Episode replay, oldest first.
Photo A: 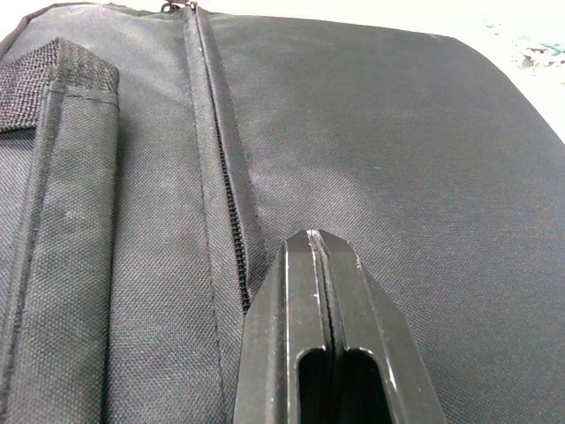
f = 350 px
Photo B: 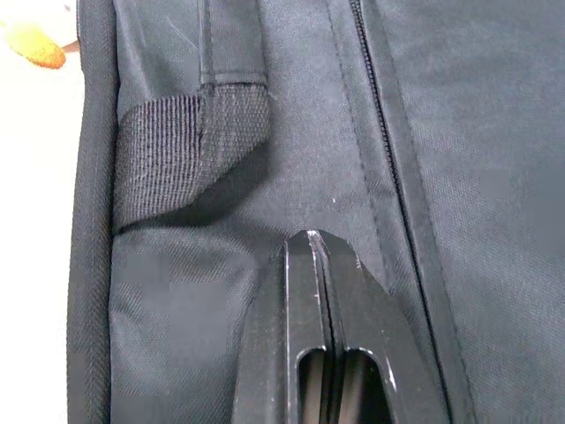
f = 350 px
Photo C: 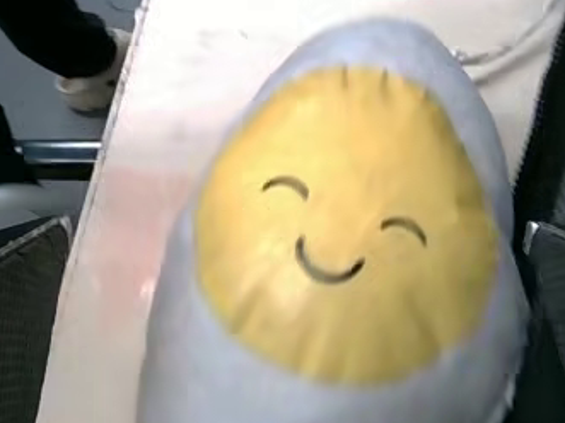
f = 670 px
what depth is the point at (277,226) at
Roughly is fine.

10 cm.

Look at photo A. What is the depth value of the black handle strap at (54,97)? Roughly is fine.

13 cm.

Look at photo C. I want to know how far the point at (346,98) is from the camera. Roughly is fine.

11 cm.

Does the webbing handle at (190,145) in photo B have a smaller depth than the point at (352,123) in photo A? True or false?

True.

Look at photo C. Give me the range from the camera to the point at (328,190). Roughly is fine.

10 cm.

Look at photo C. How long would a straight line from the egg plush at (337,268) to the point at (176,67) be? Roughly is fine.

15 cm.

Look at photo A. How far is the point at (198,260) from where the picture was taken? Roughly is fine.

11 cm.

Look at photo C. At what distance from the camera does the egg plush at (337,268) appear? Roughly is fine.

10 cm.

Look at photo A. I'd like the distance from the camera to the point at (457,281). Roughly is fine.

11 cm.

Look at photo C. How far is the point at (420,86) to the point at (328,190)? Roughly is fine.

3 cm.

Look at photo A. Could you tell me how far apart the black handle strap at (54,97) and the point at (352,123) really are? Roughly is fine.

12 cm.

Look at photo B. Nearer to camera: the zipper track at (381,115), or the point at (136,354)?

The point at (136,354).

